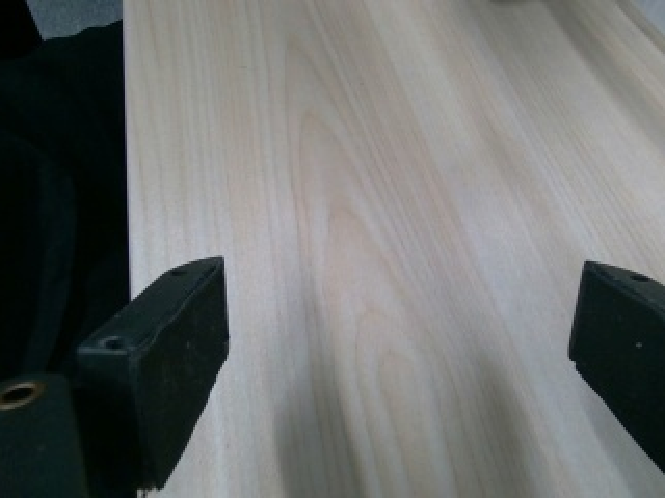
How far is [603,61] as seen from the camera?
0.171 metres

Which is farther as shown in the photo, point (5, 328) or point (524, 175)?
point (5, 328)

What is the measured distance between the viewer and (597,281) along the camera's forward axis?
0.074 meters

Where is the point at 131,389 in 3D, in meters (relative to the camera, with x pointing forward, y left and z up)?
(0.064, 0.028, -0.019)

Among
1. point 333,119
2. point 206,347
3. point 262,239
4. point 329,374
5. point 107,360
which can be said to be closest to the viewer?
point 107,360

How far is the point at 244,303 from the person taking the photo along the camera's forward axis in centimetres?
13.7

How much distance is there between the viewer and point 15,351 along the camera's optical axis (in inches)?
7.67

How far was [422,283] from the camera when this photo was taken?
136 mm

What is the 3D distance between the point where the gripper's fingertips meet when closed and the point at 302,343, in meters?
0.036

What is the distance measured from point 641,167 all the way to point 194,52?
17.7 centimetres

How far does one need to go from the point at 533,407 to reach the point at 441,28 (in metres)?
0.153

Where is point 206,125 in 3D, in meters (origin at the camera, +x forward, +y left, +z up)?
(0.172, 0.047, 0.046)

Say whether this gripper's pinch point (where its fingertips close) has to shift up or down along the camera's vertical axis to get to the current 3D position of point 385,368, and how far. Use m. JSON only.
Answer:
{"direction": "down", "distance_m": 0.027}

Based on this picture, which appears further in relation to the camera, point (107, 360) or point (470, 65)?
point (470, 65)

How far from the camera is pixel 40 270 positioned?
21.0 cm

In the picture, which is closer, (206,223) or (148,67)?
(206,223)

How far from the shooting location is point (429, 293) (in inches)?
5.26

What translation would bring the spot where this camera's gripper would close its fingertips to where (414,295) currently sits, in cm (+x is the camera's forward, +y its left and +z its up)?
(2.2, -1.0, -0.7)

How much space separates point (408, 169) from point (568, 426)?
92mm

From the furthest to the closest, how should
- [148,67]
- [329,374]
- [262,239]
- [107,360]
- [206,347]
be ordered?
[148,67]
[262,239]
[329,374]
[206,347]
[107,360]

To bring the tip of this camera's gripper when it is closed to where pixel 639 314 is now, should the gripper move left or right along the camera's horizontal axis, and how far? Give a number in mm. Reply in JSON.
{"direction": "right", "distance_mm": 30}

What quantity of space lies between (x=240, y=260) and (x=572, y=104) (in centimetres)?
13.2

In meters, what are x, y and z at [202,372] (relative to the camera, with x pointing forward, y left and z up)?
(0.084, 0.024, -0.023)

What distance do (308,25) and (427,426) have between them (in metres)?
0.166

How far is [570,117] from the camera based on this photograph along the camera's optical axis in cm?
16.0

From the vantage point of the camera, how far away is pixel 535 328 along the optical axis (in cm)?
12.6

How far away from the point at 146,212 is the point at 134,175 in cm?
1.8
